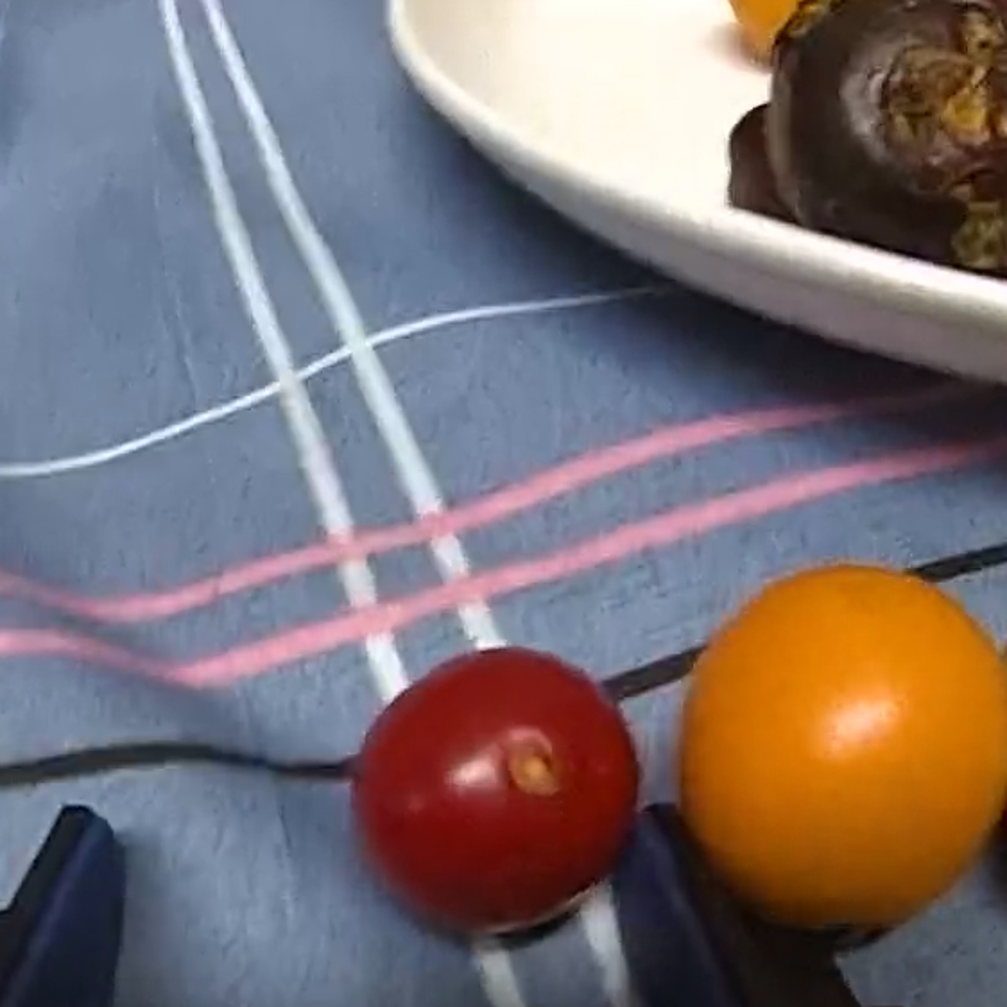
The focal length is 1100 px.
What's the range from the camera to the shiny red cherry tomato?

10.2 cm

Hey, how wide's the shiny red cherry tomato?

3.0 cm

